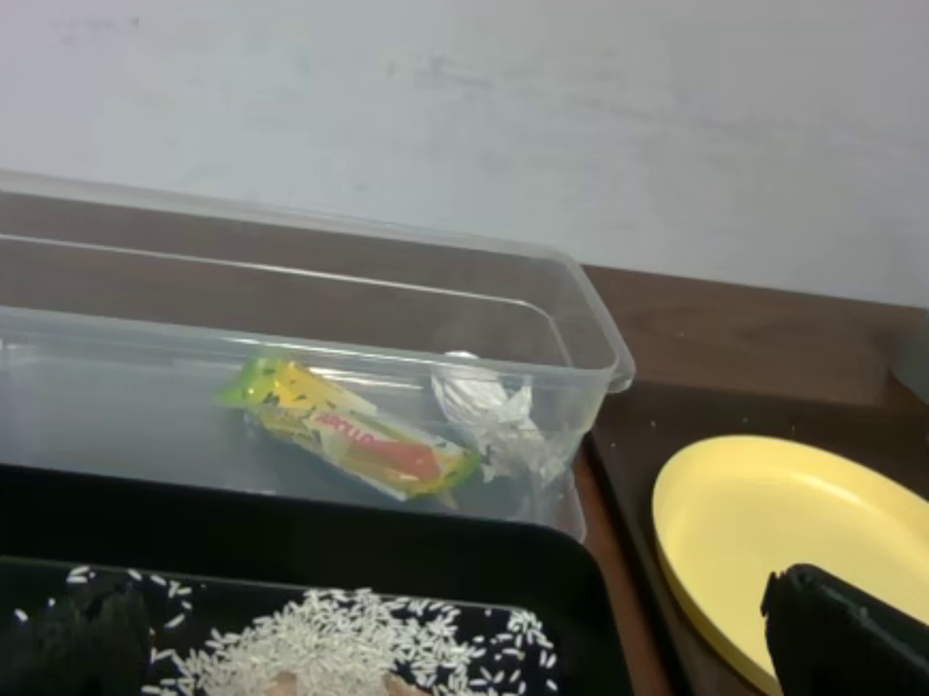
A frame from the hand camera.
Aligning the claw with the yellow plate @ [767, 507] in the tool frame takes 173mm right and 166mm down.
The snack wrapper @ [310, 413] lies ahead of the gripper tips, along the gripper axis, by 163mm.
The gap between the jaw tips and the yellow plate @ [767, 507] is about 336mm.
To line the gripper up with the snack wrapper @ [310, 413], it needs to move 54mm left.
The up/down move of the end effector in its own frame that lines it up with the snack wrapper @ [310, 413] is 65mm down.
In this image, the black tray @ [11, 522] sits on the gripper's left.
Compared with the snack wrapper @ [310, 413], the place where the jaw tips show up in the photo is lower.
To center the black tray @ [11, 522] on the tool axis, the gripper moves 168mm left and 99mm down.
